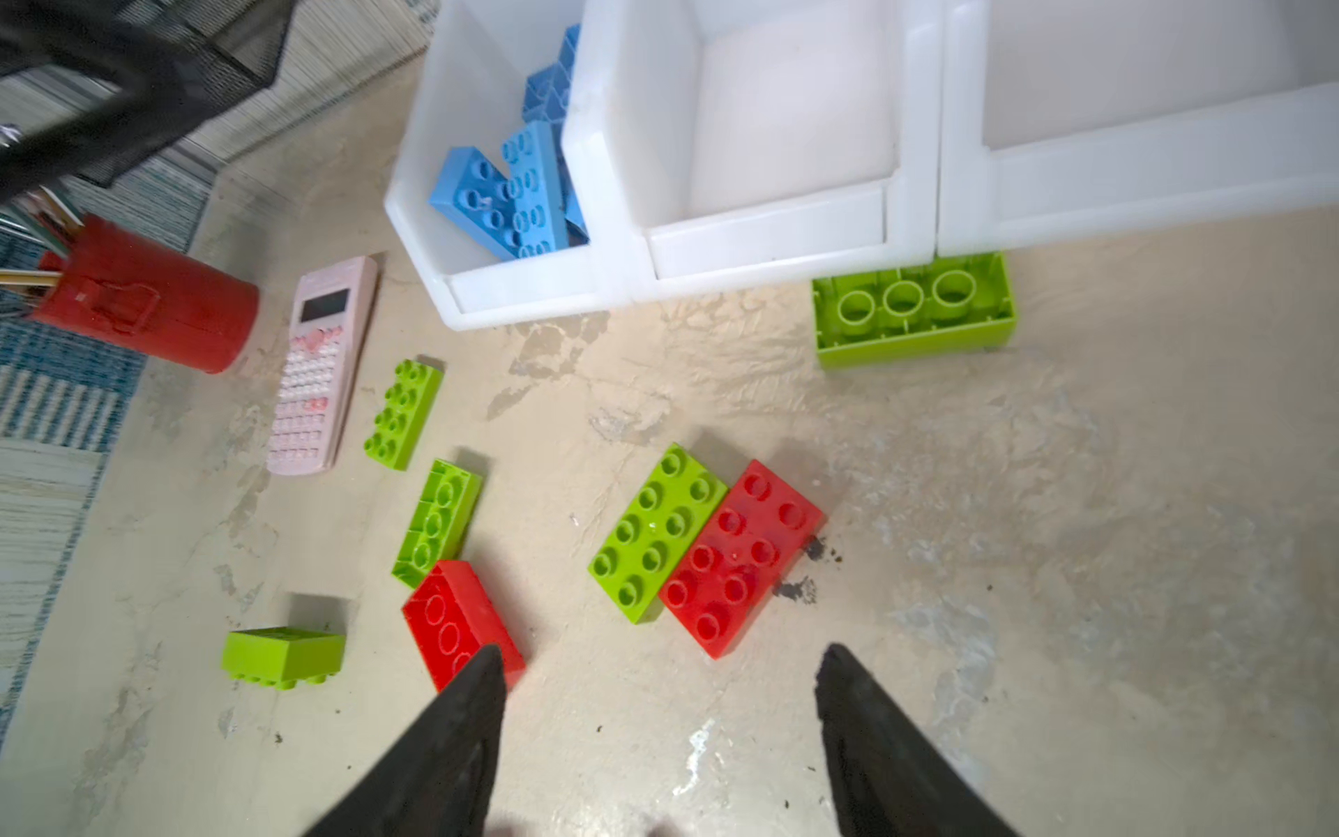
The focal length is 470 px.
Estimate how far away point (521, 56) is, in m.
0.294
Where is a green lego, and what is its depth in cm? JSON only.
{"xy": [932, 309], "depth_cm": 17.2}
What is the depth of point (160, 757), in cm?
32.9
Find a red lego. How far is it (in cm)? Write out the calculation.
Position in the image: (764, 521)
Opposite edges: (688, 630), (790, 487)
Size in the image = √((790 - 688)² + (630 - 487)²) = 176 px
Actual size ≈ 6.2 cm
Distance = focal length × actual size / size in the image = 470 × 6.2 / 176 = 16.6 cm
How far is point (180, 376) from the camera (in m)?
0.490
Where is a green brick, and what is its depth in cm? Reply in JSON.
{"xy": [411, 393], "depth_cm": 29.5}
